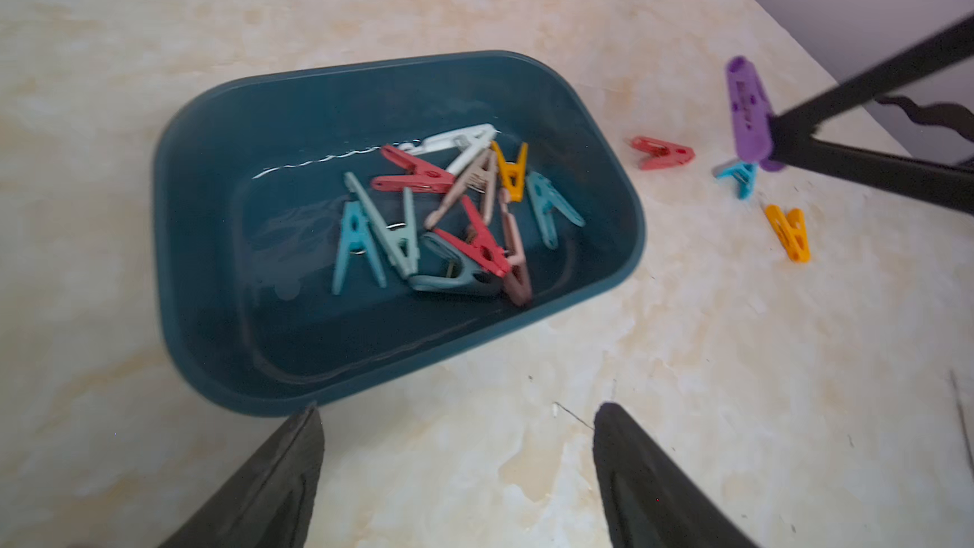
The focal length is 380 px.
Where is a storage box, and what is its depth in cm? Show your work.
Pixel: (201, 244)
Opposite edges: (156, 287), (596, 126)
Apparent size = sqrt((596 - 156)^2 + (287 - 126)^2) = 469 px
Physical size: about 24.6 cm
Distance from the camera = focal length * physical size / apparent size = 380 * 24.6 / 469 = 19.9 cm
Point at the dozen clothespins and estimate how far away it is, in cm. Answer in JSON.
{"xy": [470, 209], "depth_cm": 24.2}
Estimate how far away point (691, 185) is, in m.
0.334
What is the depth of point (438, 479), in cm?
19.7
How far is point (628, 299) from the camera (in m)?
0.269
